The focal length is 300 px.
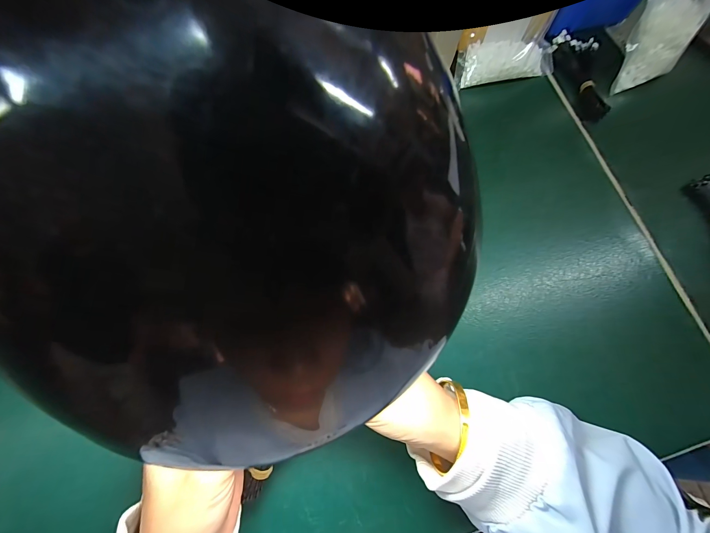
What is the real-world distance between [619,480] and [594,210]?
25.2 centimetres

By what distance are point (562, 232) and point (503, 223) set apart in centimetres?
6.0

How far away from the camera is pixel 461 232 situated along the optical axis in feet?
1.05

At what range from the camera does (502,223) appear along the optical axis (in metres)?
0.32

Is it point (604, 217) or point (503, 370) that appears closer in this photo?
point (503, 370)

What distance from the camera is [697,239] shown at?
0.31 metres

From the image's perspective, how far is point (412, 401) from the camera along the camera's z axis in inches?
7.12

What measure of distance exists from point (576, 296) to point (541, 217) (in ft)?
0.28

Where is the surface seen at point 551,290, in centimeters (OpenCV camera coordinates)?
(19.3, 2.3, 29.6)

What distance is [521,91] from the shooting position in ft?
1.23

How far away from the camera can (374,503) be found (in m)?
0.24

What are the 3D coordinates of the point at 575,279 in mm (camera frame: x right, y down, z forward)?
(220, 13, 301)

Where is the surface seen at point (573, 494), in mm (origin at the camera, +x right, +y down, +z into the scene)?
(124, 129, 171)

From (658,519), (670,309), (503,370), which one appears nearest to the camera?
(658,519)

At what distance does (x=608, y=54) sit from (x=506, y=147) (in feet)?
0.61

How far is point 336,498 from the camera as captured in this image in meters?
0.24

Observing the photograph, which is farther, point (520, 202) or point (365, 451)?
point (520, 202)

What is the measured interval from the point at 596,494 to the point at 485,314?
13.9cm

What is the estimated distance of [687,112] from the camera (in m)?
0.43

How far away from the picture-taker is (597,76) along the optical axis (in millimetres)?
377

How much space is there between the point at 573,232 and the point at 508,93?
0.634 feet

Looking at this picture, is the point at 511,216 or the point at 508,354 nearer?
the point at 508,354

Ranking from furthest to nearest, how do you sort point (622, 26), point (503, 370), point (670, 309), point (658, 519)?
1. point (622, 26)
2. point (670, 309)
3. point (503, 370)
4. point (658, 519)
